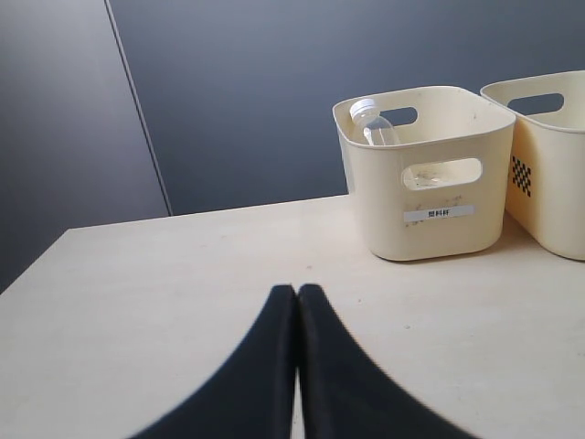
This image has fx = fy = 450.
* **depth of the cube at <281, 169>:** No cube in view
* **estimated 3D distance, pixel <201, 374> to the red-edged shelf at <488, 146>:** Not in the image
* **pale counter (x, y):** <165, 274>
